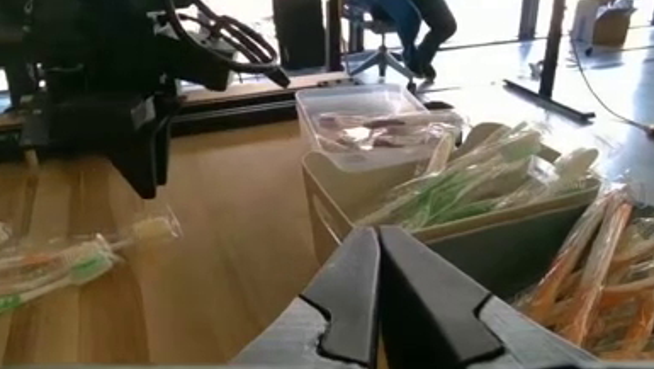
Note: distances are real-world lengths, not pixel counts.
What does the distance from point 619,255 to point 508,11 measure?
4111 millimetres

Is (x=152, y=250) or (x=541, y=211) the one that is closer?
(x=541, y=211)

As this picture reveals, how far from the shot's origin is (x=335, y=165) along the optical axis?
1.474 feet

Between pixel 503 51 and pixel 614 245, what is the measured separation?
156.13 inches

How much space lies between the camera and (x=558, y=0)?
9.529ft

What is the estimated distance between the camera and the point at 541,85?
326.4 cm

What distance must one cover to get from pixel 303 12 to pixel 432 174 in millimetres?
2937

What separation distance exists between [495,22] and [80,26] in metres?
4.067

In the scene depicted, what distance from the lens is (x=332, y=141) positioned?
1.618ft

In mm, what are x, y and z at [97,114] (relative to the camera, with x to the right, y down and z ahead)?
(-146, -45, 351)

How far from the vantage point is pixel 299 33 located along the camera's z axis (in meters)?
3.235

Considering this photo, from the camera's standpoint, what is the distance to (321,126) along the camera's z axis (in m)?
0.550

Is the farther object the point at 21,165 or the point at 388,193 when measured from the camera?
the point at 21,165

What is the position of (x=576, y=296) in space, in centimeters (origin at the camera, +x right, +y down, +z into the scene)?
(13.6, 6.1, 30.1)

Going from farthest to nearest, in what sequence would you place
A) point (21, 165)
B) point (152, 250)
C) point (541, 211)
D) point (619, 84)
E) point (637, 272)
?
point (619, 84) > point (21, 165) > point (152, 250) > point (541, 211) > point (637, 272)

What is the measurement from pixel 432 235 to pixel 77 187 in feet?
1.298

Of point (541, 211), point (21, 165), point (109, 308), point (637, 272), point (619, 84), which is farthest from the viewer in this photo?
point (619, 84)

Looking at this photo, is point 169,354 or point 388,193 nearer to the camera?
point 169,354

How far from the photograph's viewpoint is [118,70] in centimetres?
39.4

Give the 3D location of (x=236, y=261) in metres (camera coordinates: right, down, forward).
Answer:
(-0.072, 0.061, 0.449)

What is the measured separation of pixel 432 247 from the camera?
0.326 metres

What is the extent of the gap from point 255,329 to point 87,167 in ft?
1.091

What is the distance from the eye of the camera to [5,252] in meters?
0.461
